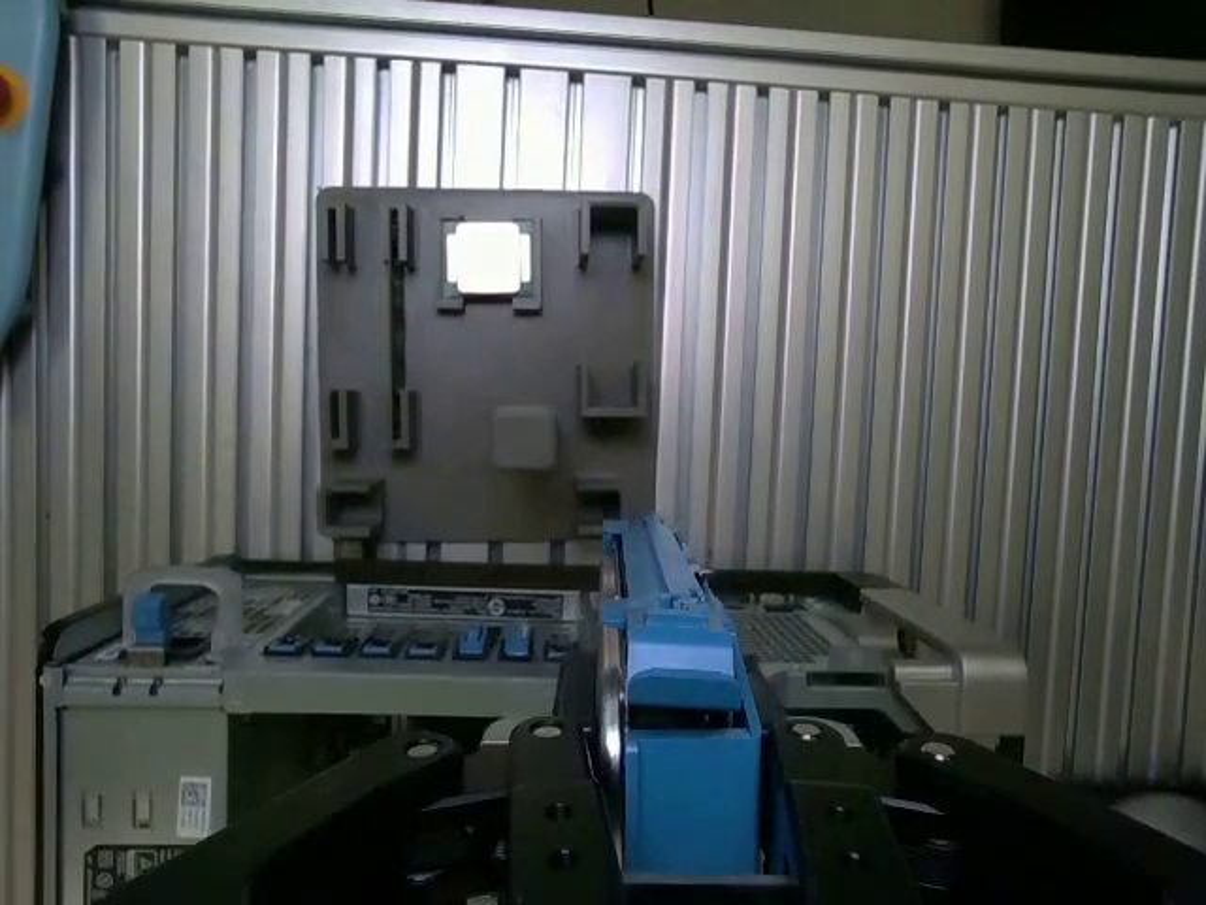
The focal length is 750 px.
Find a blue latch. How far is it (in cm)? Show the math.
Pixel: (153, 613)
Endpoints: (151, 592), (151, 647)
Size in pixels = 647 - 592 = 55 px
Real size ~ 2.3 cm
Distance = focal length * real size / size in pixels = 750 * 2.3 / 55 = 31.4 cm
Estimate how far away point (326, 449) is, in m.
0.450
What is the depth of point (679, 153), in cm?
46.7
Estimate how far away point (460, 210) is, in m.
0.450
